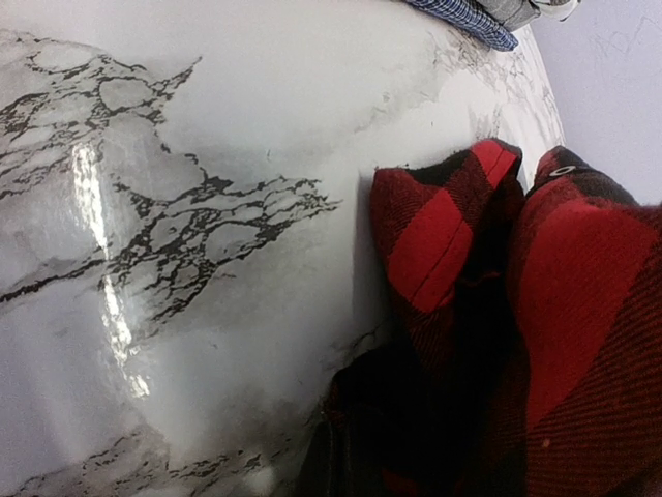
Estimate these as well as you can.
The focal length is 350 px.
Still short of the cloth at pixel (465, 15) after the jaws advance 20 centimeters straight ahead?
(a) Yes (b) No
-> (b)
Would you say the cloth at pixel (465, 15) is left or right of the gripper?
(a) left (b) right
-> (b)
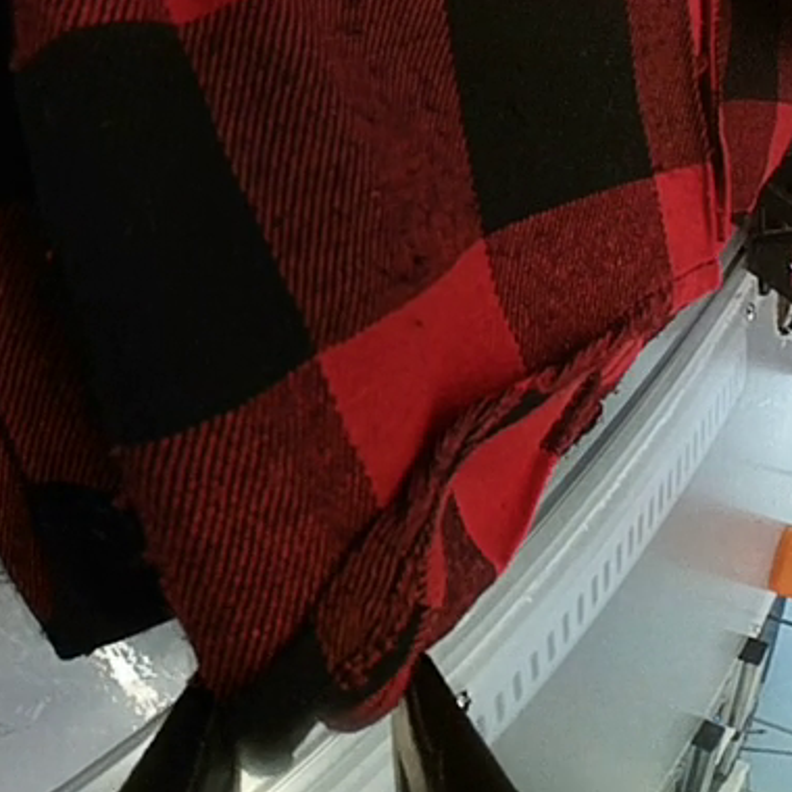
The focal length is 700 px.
Still short of the cloth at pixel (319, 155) after the jaws advance 3 centimeters straight ahead?
(a) Yes (b) No
-> (b)
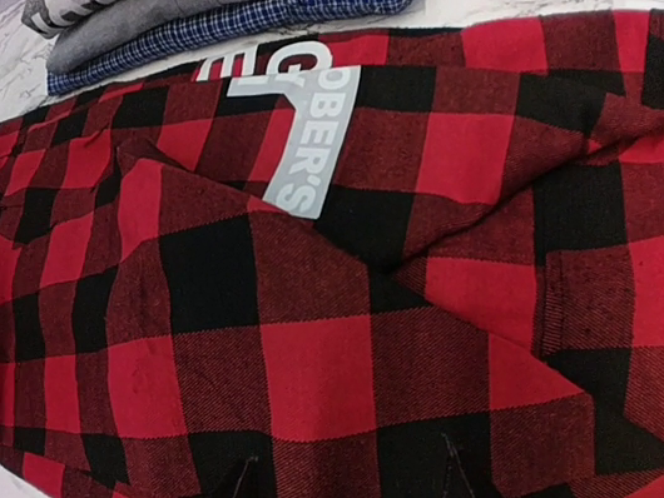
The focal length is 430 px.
Still short of the cloth at pixel (519, 257) after the jaws advance 9 centimeters straight ahead?
(a) Yes (b) No
-> (b)
